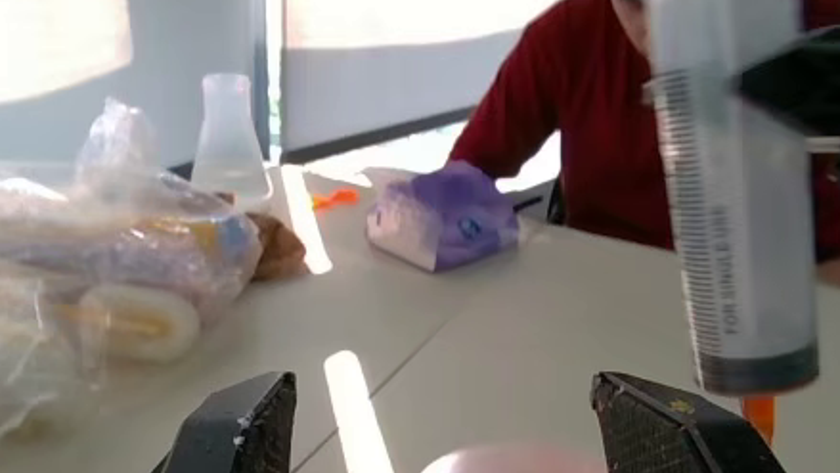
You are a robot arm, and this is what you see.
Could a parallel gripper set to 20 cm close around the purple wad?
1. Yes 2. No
1.
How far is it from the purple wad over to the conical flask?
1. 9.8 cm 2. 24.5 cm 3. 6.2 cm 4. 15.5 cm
2.
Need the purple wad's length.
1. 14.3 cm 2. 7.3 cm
1.
